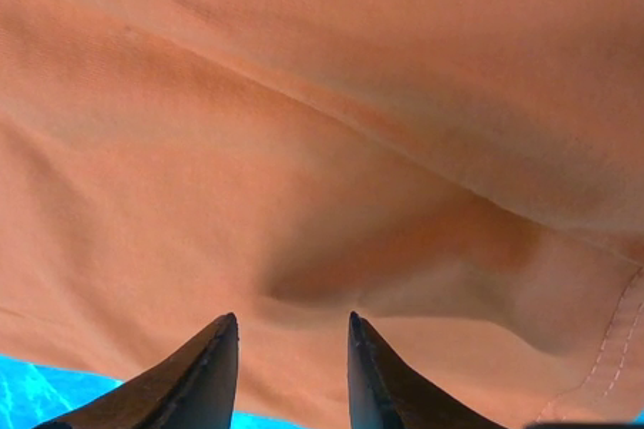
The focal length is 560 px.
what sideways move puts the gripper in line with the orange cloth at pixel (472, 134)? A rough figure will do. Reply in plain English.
The left/right displacement of the orange cloth relative to the tool tip is 4 cm to the right.
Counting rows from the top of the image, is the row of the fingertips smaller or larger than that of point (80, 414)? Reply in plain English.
The row number is smaller for the fingertips.
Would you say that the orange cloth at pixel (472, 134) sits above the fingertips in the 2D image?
Yes.
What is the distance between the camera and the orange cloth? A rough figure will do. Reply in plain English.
The estimated depth of the orange cloth from the camera is 11 cm.
